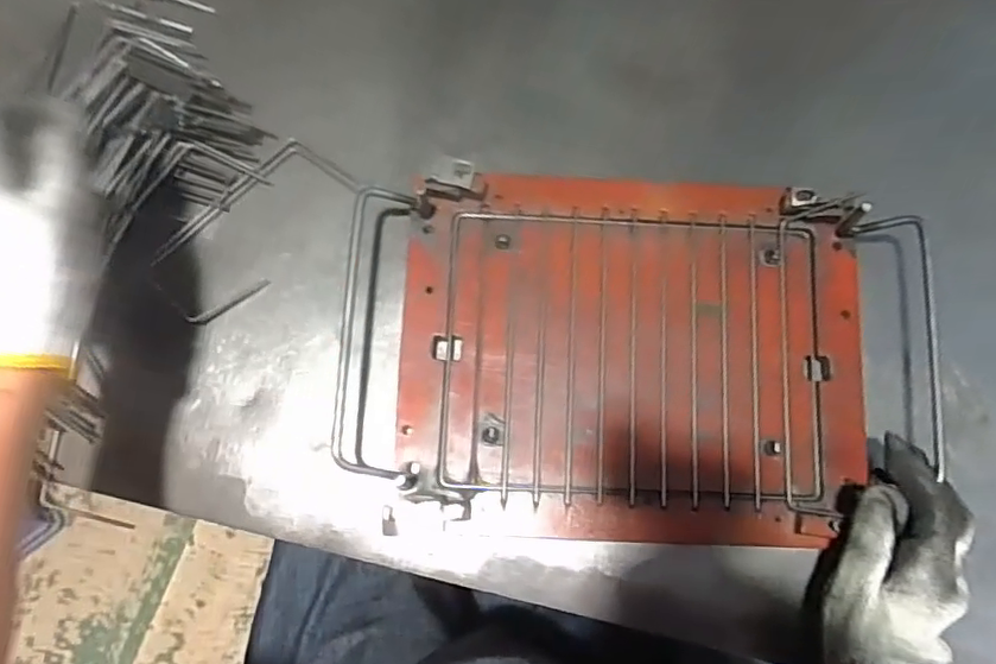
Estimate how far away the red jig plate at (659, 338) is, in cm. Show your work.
Edges: (398, 362), (863, 362)
True size ≈ 30.2 cm
Apparent size = 863 - 398 = 465 px
Focal length ≈ 680 px
Distance = focal length * true size / apparent size = 680 * 30.2 / 465 = 44.2 cm
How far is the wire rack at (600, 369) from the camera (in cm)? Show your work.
Edges: (340, 335), (937, 361)
True size ≈ 38.6 cm
Apparent size = sqrt((937 - 340)^2 + (361 - 335)^2) = 598 px
Distance = focal length * true size / apparent size = 680 * 38.6 / 598 = 43.9 cm
